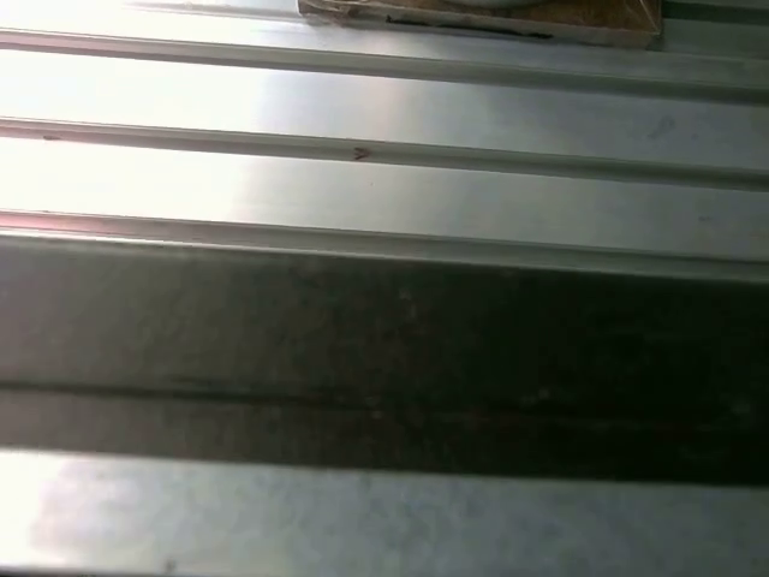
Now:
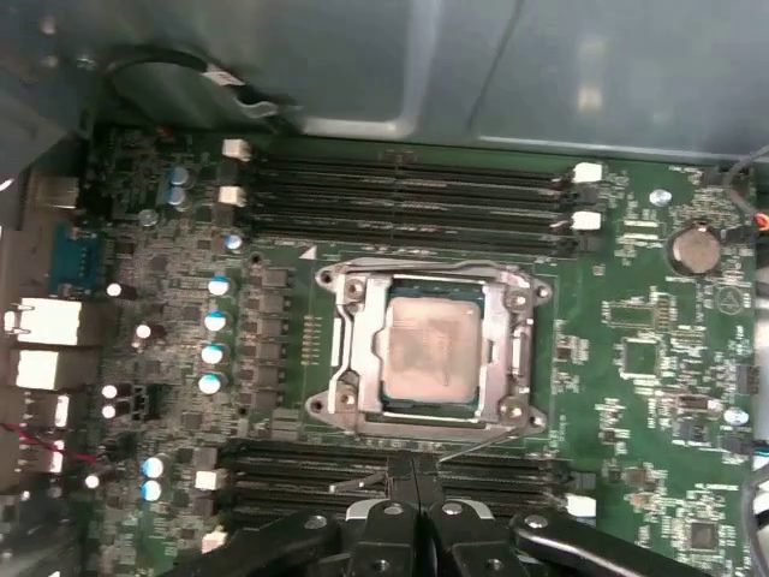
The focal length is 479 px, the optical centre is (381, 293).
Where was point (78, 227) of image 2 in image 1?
out of view
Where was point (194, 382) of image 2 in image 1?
out of view
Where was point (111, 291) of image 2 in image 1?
out of view
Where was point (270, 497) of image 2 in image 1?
out of view
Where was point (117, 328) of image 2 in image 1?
out of view
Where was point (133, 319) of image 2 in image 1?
out of view
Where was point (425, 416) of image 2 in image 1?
out of view
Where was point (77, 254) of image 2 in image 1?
out of view
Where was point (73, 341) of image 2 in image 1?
out of view
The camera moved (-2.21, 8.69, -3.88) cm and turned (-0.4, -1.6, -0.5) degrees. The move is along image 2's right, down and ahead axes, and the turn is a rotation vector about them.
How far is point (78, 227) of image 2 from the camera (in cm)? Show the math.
Match in image 1: out of view, so can't triangulate
Depth by eye ≈ 20.7 cm
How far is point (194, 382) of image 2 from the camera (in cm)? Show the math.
Match in image 1: out of view, so can't triangulate
Depth by eye ≈ 20.5 cm
